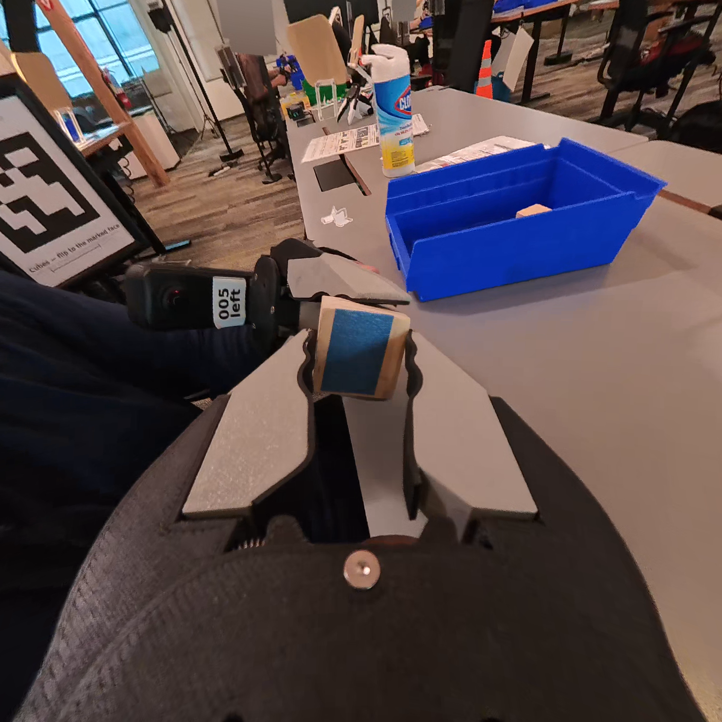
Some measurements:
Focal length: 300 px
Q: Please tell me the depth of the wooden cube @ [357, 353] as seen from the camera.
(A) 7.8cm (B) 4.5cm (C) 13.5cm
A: C
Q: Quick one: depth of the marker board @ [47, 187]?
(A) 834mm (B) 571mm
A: B
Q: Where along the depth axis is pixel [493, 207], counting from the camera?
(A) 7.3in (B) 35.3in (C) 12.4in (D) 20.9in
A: D
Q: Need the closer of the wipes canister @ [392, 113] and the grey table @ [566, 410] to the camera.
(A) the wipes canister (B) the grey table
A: B
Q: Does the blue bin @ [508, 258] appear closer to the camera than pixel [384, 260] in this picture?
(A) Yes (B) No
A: A
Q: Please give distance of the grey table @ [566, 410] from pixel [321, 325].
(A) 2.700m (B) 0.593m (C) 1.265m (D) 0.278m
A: D
